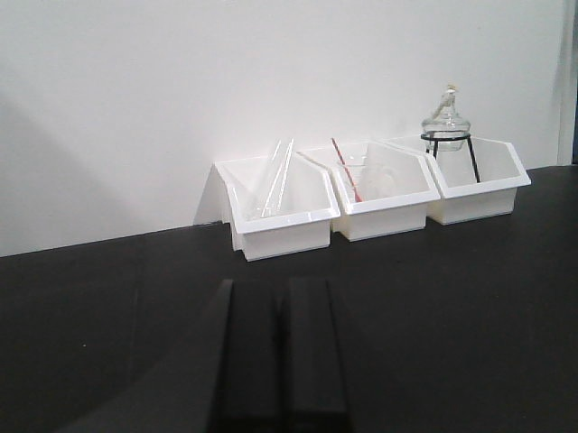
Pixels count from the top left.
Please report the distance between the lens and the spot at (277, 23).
77.0 centimeters, roughly.
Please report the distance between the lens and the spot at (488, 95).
90.9 centimeters, roughly.
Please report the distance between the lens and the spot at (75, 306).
55.9 centimeters, roughly.
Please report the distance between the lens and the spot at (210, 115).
78.0 centimeters, roughly.
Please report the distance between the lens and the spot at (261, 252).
64.0 centimeters, roughly.
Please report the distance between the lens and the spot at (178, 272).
62.8 centimeters, roughly.
